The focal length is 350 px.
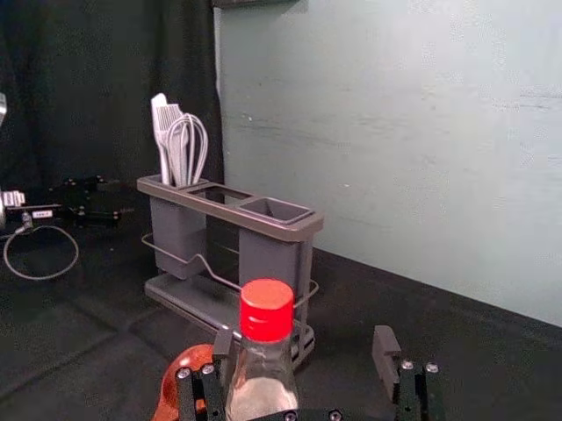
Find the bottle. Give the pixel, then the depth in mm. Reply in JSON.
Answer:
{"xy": [267, 324], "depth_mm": 177}

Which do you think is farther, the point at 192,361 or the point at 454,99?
the point at 454,99

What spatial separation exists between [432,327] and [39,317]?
1.587ft

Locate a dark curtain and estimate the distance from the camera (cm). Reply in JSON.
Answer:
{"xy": [106, 89], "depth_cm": 86.8}

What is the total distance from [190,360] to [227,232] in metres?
0.361

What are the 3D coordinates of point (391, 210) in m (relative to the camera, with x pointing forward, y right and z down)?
(0.837, 0.268, -0.001)

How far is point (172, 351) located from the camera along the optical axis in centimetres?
37.6

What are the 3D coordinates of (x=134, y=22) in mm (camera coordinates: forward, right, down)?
(855, -363, -472)

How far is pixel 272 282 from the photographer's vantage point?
0.196 m

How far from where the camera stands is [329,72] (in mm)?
827

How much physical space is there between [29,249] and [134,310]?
0.272m

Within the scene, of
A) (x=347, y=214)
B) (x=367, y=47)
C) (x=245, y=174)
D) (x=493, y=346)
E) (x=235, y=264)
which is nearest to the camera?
(x=493, y=346)

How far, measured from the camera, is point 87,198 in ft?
1.588

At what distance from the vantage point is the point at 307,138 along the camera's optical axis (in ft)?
2.985

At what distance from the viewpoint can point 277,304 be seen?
0.581 feet

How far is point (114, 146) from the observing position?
928 millimetres

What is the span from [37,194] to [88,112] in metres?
0.487

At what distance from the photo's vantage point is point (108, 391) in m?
0.326

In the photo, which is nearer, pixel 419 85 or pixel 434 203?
pixel 419 85
